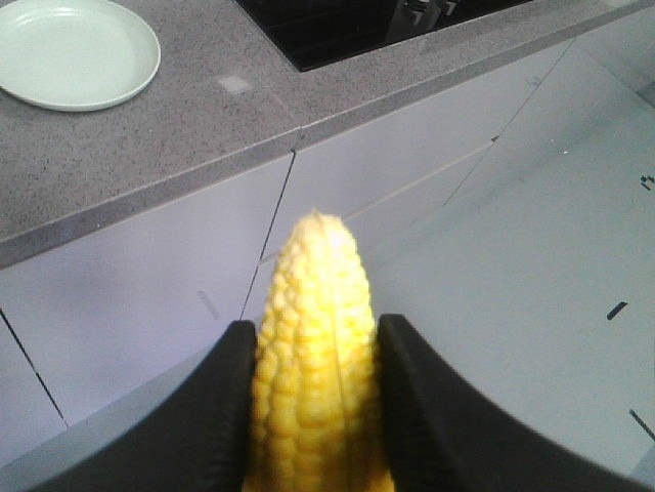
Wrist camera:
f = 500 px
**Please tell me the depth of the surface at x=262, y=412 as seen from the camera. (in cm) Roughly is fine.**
Around 8 cm

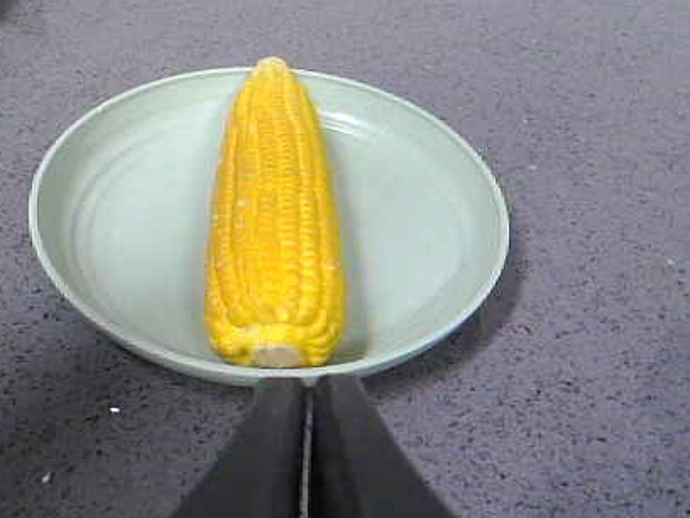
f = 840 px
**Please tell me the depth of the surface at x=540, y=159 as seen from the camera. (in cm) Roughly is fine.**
Around 42 cm

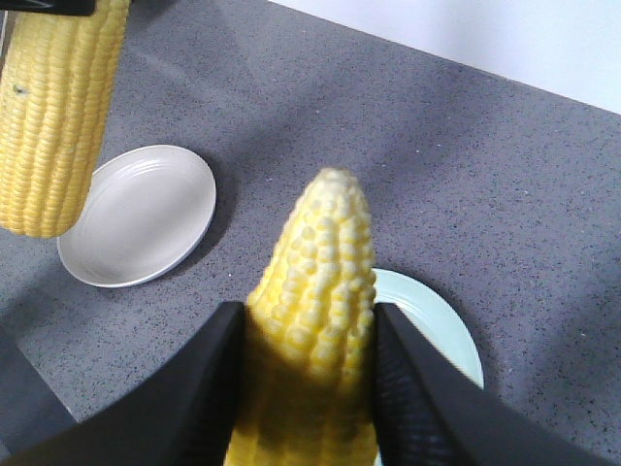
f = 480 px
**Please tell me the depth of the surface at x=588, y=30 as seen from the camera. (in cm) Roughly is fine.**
Around 48 cm

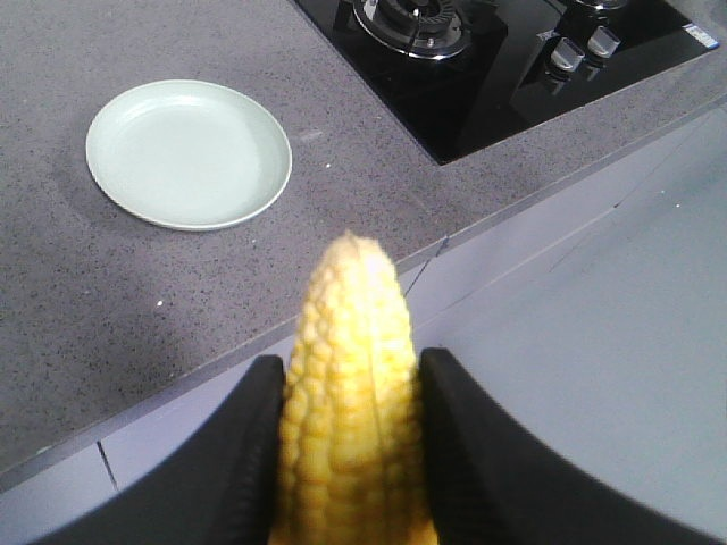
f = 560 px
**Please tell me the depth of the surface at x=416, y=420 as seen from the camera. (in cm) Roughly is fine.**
Around 9 cm

